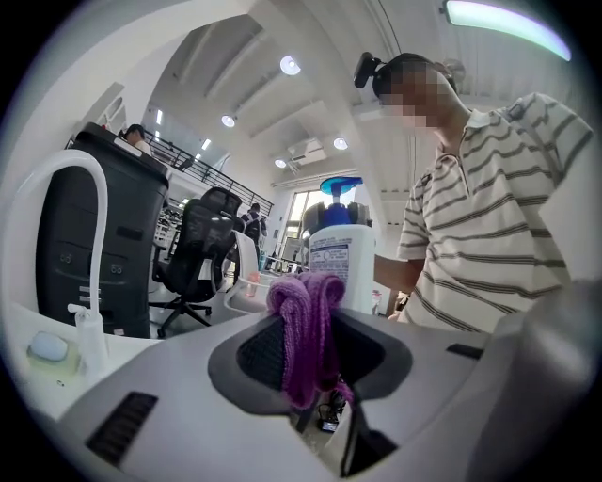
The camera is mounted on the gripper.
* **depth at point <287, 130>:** 5.04 m
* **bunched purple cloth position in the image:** <308, 325>
